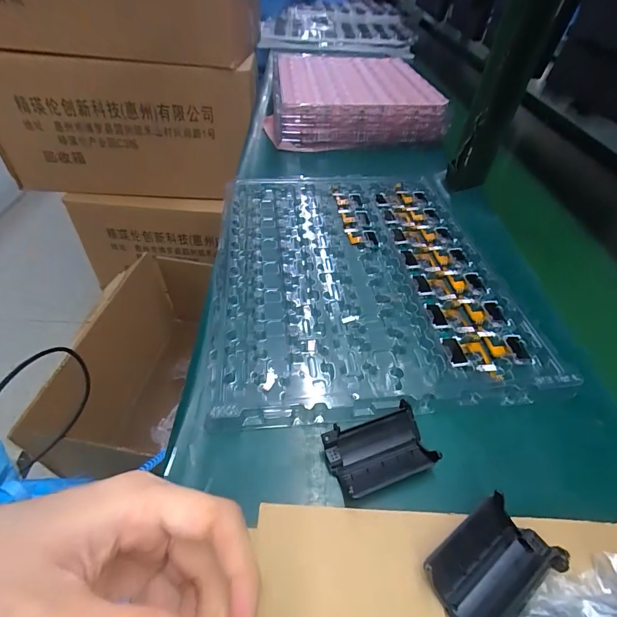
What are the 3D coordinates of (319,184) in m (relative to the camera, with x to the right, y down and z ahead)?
(0.016, -0.181, 0.532)

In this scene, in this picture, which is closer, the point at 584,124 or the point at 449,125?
the point at 449,125

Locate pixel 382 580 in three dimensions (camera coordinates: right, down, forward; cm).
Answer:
(4.2, 15.6, 21.0)

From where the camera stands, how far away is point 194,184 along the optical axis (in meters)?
0.841

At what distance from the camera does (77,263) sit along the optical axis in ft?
4.316

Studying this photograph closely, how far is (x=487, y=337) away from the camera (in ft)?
1.134

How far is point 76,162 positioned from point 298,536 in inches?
34.55

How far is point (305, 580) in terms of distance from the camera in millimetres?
208

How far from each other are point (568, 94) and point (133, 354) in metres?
1.325

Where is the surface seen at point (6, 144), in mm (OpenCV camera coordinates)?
(-615, -334, 744)

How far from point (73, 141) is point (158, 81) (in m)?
0.215

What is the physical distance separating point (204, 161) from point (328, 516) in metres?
0.775

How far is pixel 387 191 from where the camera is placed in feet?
1.759

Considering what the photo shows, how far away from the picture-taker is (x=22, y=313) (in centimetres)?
127.1

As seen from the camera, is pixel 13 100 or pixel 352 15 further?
pixel 352 15

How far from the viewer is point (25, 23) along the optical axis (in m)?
0.653

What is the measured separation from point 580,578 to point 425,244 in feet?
1.093

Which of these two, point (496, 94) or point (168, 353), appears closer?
point (496, 94)

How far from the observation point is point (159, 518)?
15.4 cm

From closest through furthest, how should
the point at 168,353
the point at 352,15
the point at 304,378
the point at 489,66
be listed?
the point at 304,378 < the point at 489,66 < the point at 168,353 < the point at 352,15

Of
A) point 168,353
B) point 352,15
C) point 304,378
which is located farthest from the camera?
point 352,15

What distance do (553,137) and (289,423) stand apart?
1014 mm

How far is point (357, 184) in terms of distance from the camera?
21.06 inches
